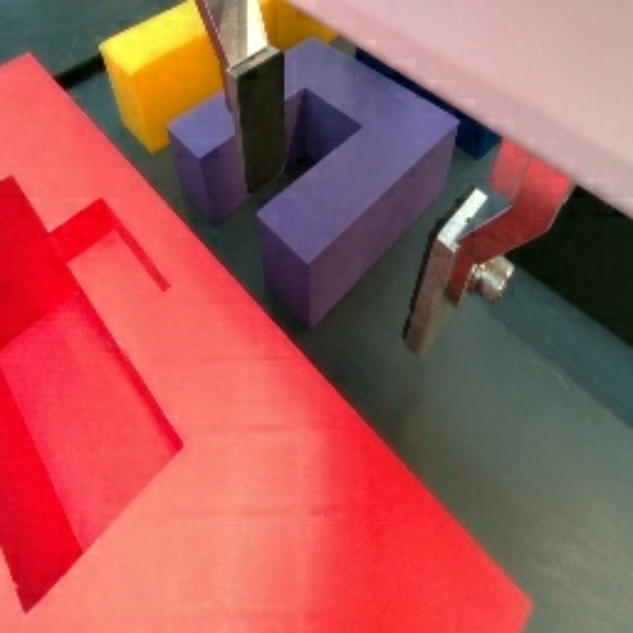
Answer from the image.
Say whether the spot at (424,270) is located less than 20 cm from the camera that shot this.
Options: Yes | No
Yes

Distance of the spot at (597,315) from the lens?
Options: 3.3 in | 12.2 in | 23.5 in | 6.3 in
6.3 in

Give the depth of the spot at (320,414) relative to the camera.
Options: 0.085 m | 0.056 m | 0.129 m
0.085 m

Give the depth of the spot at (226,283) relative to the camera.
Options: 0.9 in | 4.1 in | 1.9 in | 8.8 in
4.1 in

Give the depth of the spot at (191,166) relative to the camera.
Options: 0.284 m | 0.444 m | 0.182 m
0.182 m

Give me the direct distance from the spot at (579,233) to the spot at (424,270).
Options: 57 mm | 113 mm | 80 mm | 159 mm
80 mm

